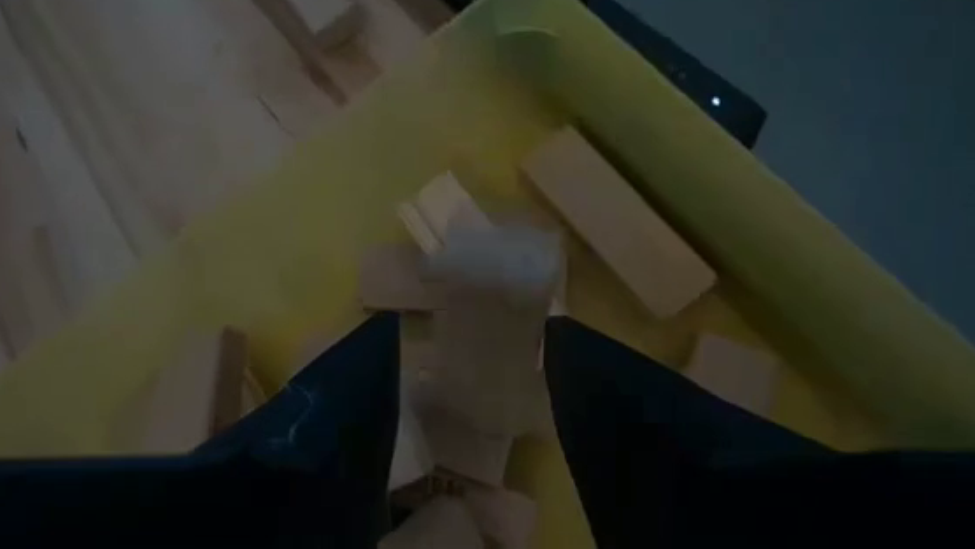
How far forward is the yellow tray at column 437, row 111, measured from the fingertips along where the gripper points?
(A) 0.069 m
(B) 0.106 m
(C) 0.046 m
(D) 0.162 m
(B)
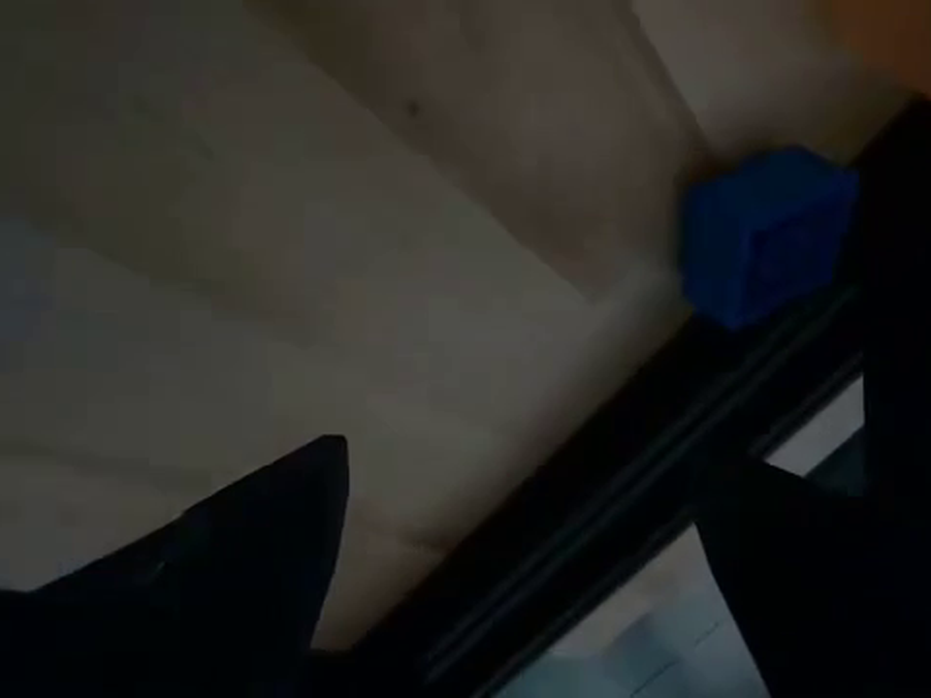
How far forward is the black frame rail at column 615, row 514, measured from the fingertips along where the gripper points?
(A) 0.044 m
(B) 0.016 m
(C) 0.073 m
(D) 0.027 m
(C)
